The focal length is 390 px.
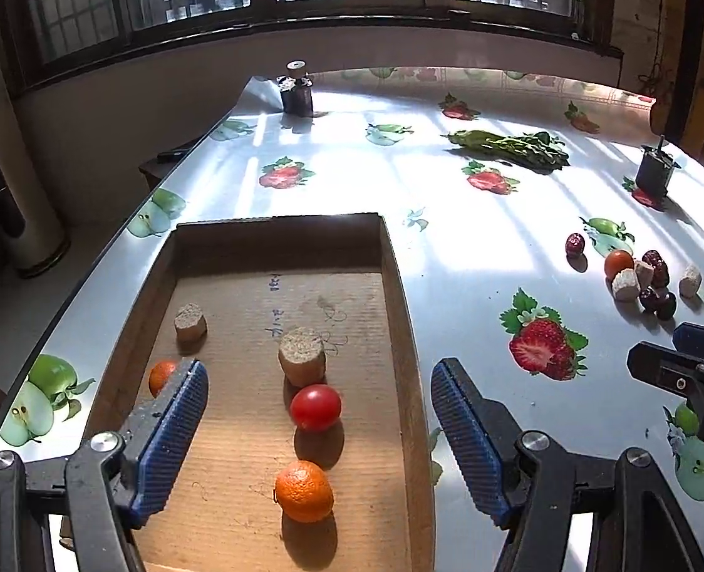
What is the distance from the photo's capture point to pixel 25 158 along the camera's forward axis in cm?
123.6

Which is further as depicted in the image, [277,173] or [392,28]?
[392,28]

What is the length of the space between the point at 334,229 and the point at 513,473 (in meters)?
0.295

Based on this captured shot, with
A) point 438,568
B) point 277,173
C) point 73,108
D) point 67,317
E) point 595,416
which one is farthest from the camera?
point 73,108

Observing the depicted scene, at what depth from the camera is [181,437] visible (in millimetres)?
90

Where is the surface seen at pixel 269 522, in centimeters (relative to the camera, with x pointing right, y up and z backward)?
(-4.5, -13.8, -18.8)

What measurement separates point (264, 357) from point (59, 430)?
0.176 meters

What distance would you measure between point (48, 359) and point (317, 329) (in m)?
0.230

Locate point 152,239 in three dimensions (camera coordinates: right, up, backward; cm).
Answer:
(-21.3, 4.8, -37.1)

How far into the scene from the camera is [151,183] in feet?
3.812

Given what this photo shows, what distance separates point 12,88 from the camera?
108.9 centimetres

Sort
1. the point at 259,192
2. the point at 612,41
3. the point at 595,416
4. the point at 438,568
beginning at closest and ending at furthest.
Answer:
the point at 438,568 → the point at 595,416 → the point at 259,192 → the point at 612,41

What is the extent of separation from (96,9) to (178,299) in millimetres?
1765

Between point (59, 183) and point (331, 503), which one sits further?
point (59, 183)

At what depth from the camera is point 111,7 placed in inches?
43.10

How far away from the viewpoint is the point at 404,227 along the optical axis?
386mm

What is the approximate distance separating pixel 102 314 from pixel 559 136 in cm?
71.3

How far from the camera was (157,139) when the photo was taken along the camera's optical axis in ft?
4.479

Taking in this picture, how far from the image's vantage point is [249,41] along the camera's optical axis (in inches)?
43.38

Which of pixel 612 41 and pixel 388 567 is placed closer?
pixel 388 567

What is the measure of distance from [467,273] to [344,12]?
1.247 metres

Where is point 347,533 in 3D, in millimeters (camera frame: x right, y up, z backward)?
(1, -140, -185)

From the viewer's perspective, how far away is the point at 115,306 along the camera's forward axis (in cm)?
30.3
